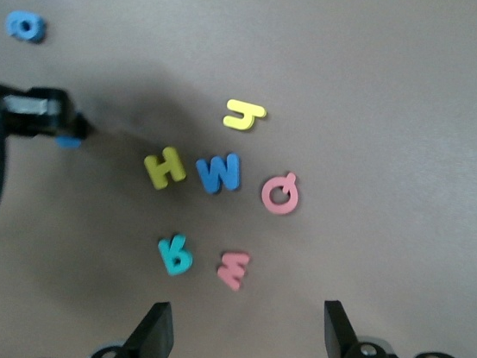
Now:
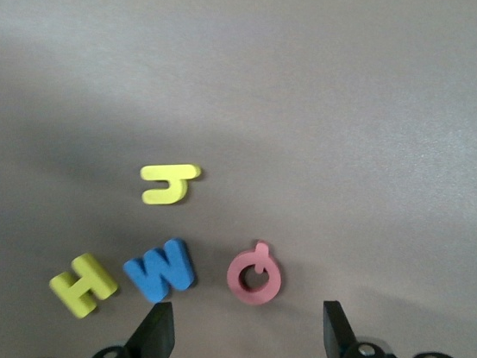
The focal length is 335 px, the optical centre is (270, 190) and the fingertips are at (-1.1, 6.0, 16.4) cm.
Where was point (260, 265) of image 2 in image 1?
[286, 188]
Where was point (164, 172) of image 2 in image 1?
[242, 107]
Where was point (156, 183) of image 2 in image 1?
[235, 113]
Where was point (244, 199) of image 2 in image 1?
[289, 141]
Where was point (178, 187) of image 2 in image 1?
[249, 120]
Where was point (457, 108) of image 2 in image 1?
[452, 122]
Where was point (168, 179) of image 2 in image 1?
[244, 112]
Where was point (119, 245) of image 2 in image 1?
[197, 148]
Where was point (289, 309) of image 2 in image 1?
[296, 224]
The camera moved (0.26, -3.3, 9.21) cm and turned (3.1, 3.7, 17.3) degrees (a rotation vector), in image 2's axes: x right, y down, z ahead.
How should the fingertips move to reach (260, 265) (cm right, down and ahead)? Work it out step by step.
In image 1: (286, 188)
Lens distortion: small
Without the rotation = (286, 188) rotated by (-3.1, -3.7, -17.3) degrees = (266, 204)
Disparity in y = 204 − 265 = -61 px
Pixels from centre = 204 − 190 = 14 px
Depth = (focal length × move down − pixels from centre × move ahead) / disparity = (335 × (-3.3) − 14 × 9.21) / (-61) = (-1105.5 − 128.94) / (-61) = -1234.44 / (-61) = 20.2 cm
Right of the camera = (x − centre x) × depth / focal length = (260 − 270) × 20.2 / 335 = -0.6 cm
Down from the camera = (y − centre y) × depth / focal length = (265 − 190) × 20.2 / 335 = 4.5 cm
Offset = (right, down, depth) − fingertips = (-0.6, 4.5, 20.2) − (-1.1, 6.0, 16.4) = (0.5, -1.5, 3.8) cm
Between the fingers? no
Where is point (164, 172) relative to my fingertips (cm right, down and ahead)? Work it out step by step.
In image 1: (242, 107)
Lens distortion: small
Without the rotation = (242, 107) rotated by (-3.1, -3.7, -17.3) degrees = (200, 140)
Disparity in x = 200 − 164 = 36 px
Pixels from centre = 200 − 270 = -70 px
Depth = (focal length × move right − pixels from centre × move ahead) / disparity = (335 × 0.26 − (-70) × 9.21) / 36 = (87.1 − (-644.7)) / 36 = 731.8 / 36 = 20.3 cm
Right of the camera = (x − centre x) × depth / focal length = (164 − 270) × 20.3 / 335 = -6.4 cm
Down from the camera = (y − centre y) × depth / focal length = (172 − 190) × 20.3 / 335 = -1.1 cm
Offset = (right, down, depth) − fingertips = (-6.4, -1.1, 20.3) − (-1.1, 6.0, 16.4) = (-5.3, -7.1, 3.9) cm
Between the fingers? no
